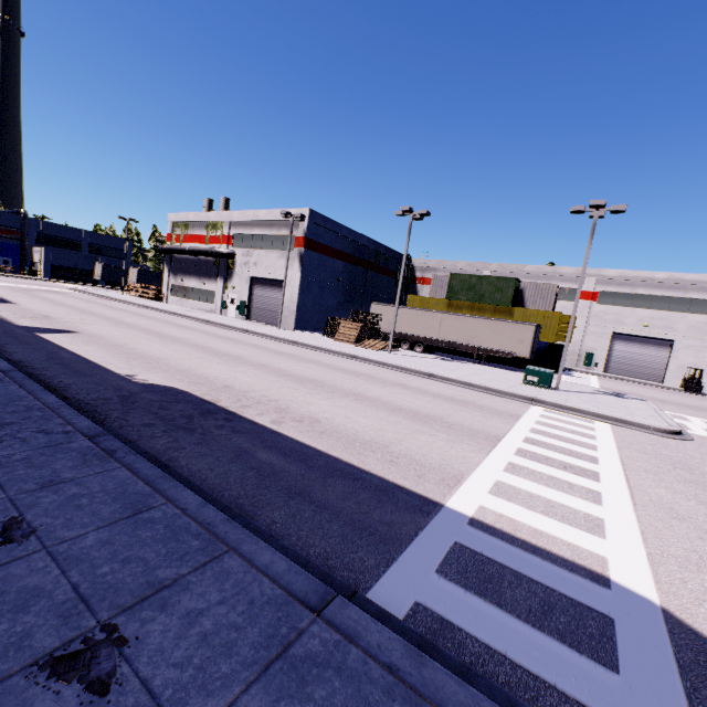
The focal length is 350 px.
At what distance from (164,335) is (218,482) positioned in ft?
55.0

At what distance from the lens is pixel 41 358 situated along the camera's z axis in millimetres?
11344

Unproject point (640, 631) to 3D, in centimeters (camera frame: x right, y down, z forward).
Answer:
(322, 312, 397)

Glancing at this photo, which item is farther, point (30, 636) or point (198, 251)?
point (198, 251)

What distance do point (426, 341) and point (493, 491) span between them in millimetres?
23291

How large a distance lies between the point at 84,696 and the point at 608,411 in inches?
737

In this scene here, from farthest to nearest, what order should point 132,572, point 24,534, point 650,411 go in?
point 650,411 → point 24,534 → point 132,572

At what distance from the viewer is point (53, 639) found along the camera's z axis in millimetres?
2688

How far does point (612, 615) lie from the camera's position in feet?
13.6

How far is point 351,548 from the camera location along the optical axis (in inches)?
181

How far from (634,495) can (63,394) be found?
13077 millimetres

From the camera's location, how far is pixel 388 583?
4098 millimetres

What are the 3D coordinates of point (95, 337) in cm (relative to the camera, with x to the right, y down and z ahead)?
(-1181, -73, 1619)

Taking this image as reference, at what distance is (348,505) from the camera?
5598 millimetres

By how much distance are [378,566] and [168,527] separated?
8.32 ft

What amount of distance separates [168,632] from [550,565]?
473 centimetres

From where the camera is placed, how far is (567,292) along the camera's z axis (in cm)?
3984

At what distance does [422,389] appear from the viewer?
1570 centimetres

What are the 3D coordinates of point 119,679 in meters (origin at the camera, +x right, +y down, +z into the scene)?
(-1.64, 2.29, 2.48)

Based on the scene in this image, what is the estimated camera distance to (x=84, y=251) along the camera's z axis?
69500 mm

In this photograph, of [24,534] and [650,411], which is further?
[650,411]

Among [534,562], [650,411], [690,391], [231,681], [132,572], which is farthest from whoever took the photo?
[690,391]

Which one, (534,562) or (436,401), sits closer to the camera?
(534,562)
